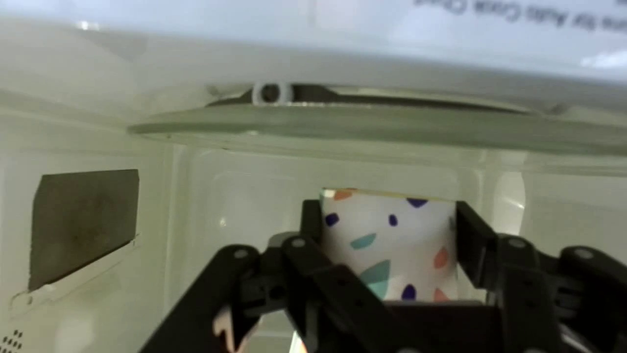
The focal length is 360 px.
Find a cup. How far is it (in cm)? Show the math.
Location: (392, 250)
Endpoints: (322, 243), (456, 247)
Span in pixels = √((456 - 322)² + (247 - 243)²) = 134 px
Actual span ≈ 5.3 cm
Depth = focal length · actual span / span in pixels = 360 · 5.3 / 134 = 14.2 cm
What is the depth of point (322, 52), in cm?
6.6
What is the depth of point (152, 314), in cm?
30.9
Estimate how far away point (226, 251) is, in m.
0.115
